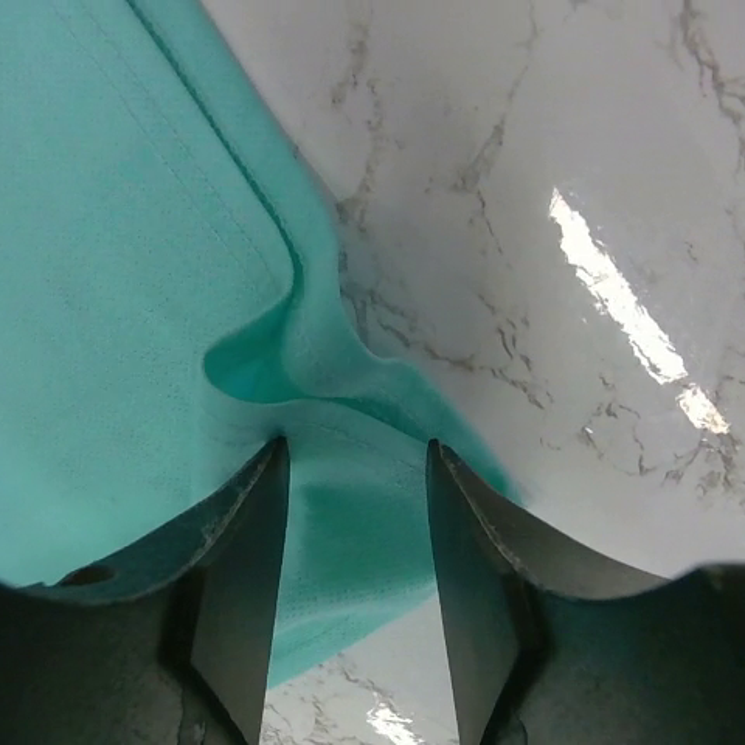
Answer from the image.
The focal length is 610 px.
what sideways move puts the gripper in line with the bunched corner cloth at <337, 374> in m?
0.004 meters to the left

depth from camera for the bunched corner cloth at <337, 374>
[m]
0.147 meters

